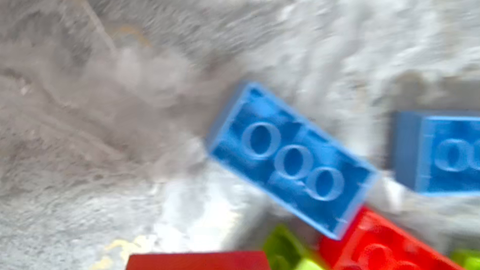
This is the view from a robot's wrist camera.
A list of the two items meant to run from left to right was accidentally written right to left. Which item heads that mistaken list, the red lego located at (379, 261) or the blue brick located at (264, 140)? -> the red lego
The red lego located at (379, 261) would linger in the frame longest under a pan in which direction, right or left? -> right
